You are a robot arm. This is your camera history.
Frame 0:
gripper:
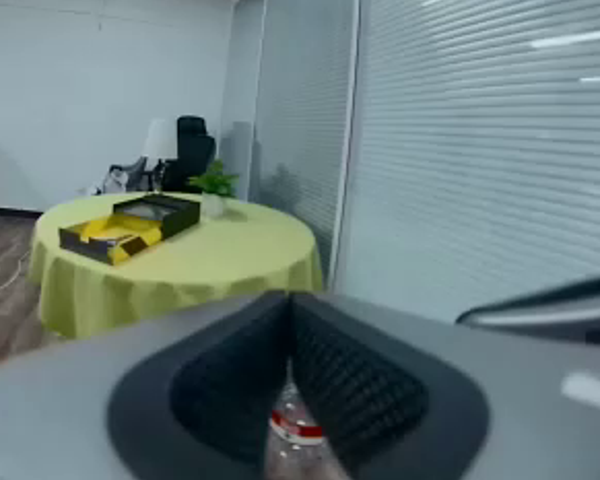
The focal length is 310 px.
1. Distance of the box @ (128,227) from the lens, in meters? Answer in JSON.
{"result_m": 0.95}
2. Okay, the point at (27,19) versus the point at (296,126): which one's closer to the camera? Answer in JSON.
{"result": "point at (296,126)"}
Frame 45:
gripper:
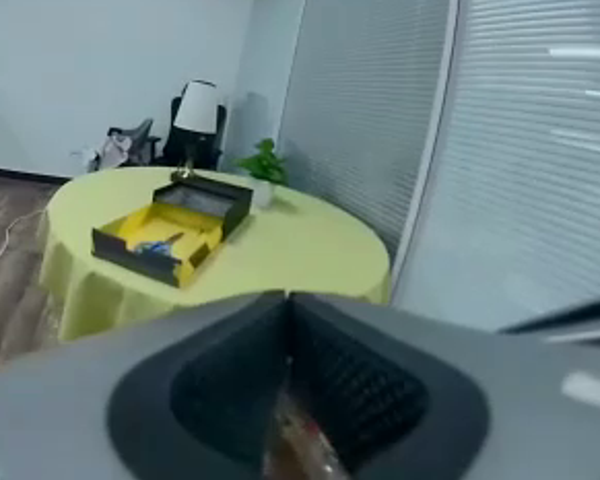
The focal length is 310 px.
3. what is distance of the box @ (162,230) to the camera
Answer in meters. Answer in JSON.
{"result_m": 0.71}
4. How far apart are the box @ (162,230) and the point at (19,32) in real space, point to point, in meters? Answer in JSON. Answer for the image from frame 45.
{"result_m": 2.78}
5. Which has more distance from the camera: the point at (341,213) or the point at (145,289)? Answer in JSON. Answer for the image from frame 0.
{"result": "point at (341,213)"}
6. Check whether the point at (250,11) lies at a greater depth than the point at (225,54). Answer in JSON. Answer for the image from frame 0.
{"result": false}
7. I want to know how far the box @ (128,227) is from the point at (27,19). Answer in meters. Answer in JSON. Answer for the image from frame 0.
{"result_m": 3.02}
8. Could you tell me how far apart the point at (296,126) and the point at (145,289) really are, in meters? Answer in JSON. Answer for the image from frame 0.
{"result_m": 1.05}
